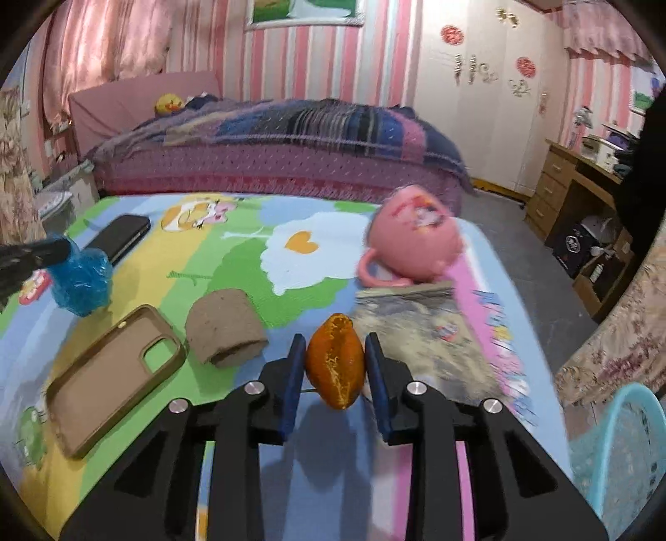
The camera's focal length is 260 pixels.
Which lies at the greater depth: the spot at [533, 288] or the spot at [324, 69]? The spot at [324, 69].
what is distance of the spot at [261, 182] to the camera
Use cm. Around 97.3 centimeters.
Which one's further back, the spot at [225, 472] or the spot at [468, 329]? The spot at [468, 329].
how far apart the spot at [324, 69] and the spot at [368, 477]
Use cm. Around 303.6 centimeters.
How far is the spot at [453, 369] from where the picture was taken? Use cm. Around 14.8 centimeters.
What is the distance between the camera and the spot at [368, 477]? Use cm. Around 11.0 centimeters.
